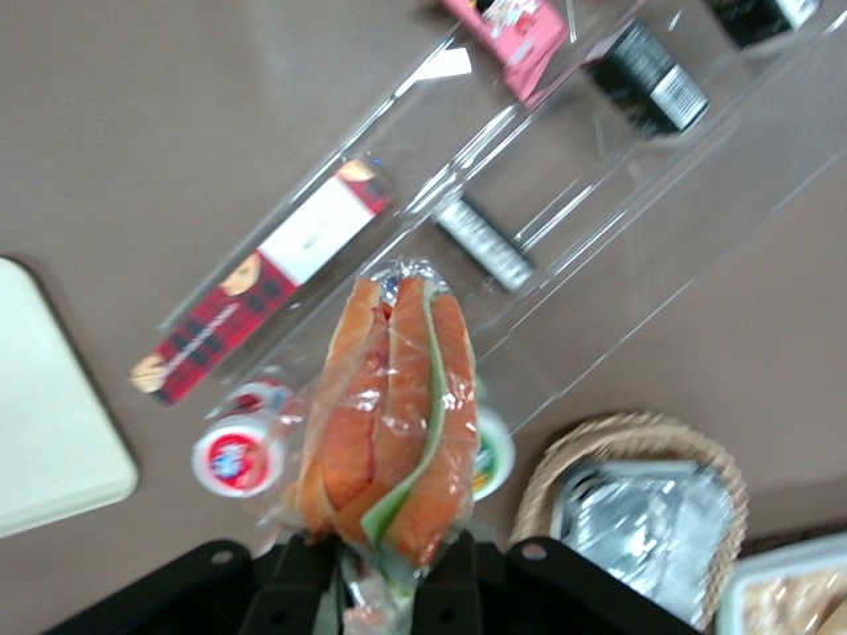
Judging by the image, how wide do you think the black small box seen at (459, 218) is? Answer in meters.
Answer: 0.025
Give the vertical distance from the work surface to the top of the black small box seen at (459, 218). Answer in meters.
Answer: 0.145
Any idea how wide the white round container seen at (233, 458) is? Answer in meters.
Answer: 0.061
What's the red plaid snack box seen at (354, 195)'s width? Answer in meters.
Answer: 0.040
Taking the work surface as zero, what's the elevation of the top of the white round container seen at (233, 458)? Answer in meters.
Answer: 0.173
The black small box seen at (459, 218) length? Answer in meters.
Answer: 0.078
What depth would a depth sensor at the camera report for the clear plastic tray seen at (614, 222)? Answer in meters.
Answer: 0.486
